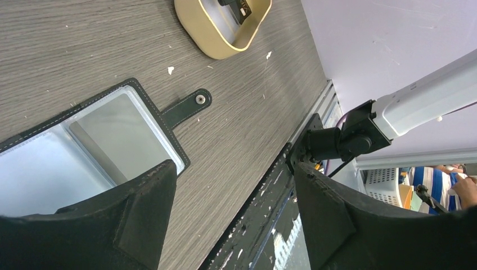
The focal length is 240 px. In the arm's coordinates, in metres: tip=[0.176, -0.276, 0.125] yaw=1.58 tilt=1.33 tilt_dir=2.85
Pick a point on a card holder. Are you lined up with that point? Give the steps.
Card holder: at (90, 149)
Going straight down, the gripper lands at: (139, 181)
Error right in the image ≈ -0.048 m
Error up in the image ≈ 0.017 m
Image right, in the arm's axes = (cos(yaw), sin(yaw)) = (cos(1.58), sin(1.58)) = (-0.009, 1.000)
Image up, in the arm's axes = (-sin(yaw), cos(yaw)) = (-1.000, -0.009)
Move = error right × image right + error up × image up = -0.048 × (-0.009, 1.000) + 0.017 × (-1.000, -0.009) = (-0.017, -0.048) m
New position = tip + move = (0.176, -0.276) + (-0.017, -0.048) = (0.159, -0.324) m
Length of the move = √((-0.017)² + (-0.048)²) = 0.051 m
Lined up (within 0.02 m)? 0.051 ≥ 0.02, so no
